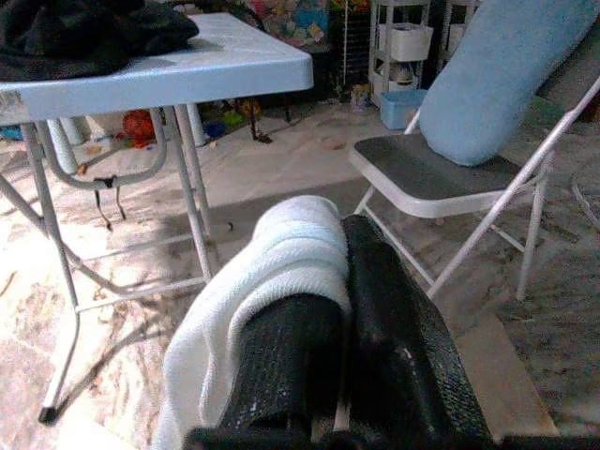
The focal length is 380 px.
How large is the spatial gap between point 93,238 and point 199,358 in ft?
4.881

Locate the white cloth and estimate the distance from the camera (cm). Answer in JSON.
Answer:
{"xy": [273, 282], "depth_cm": 6.4}

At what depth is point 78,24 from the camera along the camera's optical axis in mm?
426

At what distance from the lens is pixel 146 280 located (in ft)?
3.872

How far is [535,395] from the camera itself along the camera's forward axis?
825 mm

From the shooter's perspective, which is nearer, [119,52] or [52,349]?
[119,52]

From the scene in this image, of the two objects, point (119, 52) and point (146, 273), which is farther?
point (146, 273)

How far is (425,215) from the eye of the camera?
77.9cm

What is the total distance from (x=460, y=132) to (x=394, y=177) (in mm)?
201

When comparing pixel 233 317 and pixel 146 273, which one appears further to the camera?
pixel 146 273

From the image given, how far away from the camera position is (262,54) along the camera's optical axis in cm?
51.1

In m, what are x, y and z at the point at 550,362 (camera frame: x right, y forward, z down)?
(0.588, 0.886, 0.330)

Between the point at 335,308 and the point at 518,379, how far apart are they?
39.14 inches

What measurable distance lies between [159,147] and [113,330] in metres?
0.518

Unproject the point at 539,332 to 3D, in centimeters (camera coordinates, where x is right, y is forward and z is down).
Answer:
(60.4, 95.2, 27.9)

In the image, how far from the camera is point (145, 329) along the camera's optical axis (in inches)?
40.40

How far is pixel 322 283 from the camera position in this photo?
6.3cm

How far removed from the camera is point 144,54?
1.776 ft
